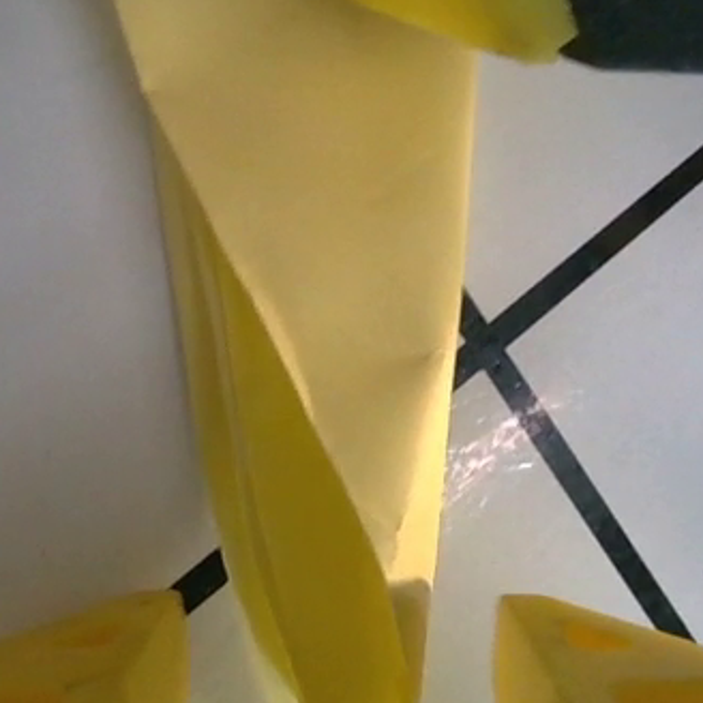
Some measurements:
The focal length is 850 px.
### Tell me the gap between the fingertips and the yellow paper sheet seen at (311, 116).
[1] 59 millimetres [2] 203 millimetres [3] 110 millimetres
1

